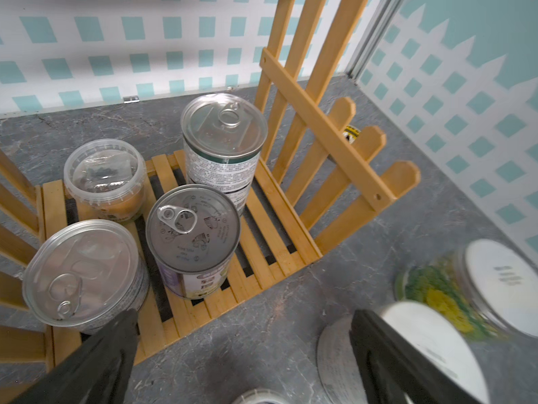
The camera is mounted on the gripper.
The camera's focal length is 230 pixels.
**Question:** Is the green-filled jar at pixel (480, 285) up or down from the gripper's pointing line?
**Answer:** Down

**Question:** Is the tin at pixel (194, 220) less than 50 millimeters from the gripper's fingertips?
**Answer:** No

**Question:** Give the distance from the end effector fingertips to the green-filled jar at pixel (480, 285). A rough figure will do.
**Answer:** 25 centimeters

